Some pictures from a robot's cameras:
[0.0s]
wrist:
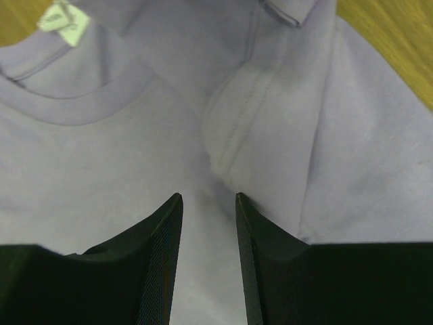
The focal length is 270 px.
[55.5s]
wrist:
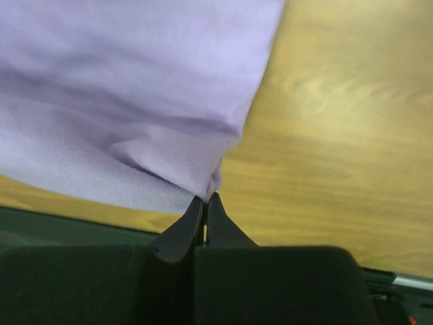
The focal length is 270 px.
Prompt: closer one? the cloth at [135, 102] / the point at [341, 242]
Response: cloth at [135, 102]

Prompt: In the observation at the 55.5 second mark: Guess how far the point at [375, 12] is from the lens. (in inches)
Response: 6.9

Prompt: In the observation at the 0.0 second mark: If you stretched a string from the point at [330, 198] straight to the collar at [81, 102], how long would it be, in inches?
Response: 7.3

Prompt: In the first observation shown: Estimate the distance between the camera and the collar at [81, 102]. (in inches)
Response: 7.7

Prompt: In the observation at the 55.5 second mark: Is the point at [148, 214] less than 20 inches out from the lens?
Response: Yes

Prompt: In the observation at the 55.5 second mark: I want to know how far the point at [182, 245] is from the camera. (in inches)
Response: 3.1

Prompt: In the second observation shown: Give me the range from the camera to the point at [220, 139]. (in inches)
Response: 8.3

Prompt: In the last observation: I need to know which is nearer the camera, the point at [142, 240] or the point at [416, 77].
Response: point at [416, 77]

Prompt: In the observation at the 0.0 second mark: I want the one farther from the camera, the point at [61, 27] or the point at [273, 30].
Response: point at [61, 27]

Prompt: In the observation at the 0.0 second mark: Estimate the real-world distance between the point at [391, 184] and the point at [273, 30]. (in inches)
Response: 4.4

